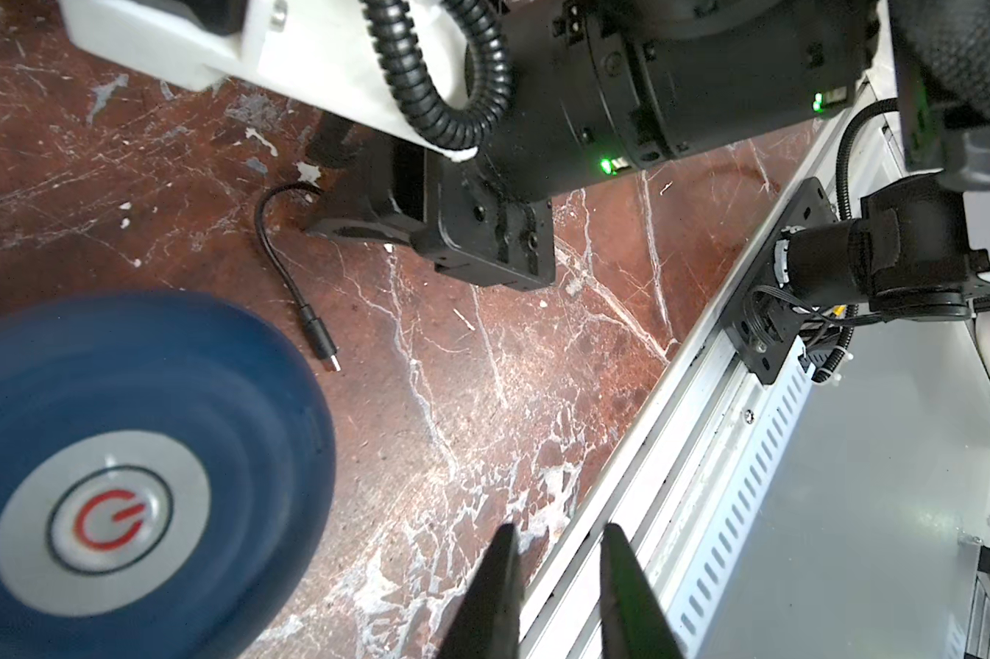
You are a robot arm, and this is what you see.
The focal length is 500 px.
Prompt: How far sideways must you move the gripper to be aligned with the meat grinder? I need it in inches.
Response: 3.4 inches to the left.

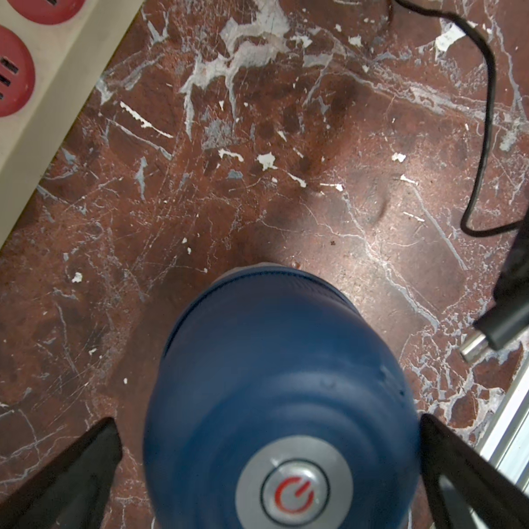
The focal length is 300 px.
Prompt: How far sideways must you move the gripper to be aligned with the black charging plug? I need it in inches.
Response: 2.1 inches to the right.

